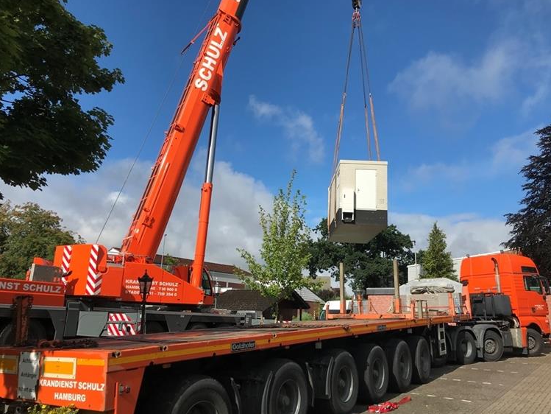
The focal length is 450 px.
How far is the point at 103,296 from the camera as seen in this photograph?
933cm

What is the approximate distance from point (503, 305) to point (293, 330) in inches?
454

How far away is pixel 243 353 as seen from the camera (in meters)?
5.64

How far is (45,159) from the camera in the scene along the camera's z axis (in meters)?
7.33

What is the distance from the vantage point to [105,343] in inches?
196

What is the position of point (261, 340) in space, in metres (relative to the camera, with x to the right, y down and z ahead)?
(-0.17, 1.63, 5.51)

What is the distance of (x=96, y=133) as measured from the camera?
26.0 feet

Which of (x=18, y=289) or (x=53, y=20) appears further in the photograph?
(x=18, y=289)

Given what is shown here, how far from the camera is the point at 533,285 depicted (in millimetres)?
16027

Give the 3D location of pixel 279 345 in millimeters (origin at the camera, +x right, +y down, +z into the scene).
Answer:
(48, 1794, 5824)

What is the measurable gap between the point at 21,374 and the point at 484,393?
8620 mm

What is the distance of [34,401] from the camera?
405 centimetres

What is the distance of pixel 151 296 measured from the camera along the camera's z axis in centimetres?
1014

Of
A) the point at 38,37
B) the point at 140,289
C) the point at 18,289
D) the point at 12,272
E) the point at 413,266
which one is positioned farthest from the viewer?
the point at 413,266

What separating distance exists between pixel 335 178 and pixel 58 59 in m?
6.26

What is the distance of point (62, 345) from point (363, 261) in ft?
159

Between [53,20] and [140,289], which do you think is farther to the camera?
[140,289]

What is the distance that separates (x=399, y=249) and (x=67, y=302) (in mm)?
48537

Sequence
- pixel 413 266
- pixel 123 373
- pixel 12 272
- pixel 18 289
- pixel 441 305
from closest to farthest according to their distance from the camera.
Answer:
pixel 123 373
pixel 18 289
pixel 441 305
pixel 12 272
pixel 413 266

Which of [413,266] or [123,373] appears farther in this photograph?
[413,266]

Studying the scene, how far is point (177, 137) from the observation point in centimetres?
1124

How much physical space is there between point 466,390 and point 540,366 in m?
5.85

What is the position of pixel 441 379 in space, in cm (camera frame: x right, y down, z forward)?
(404, 419, 1094)
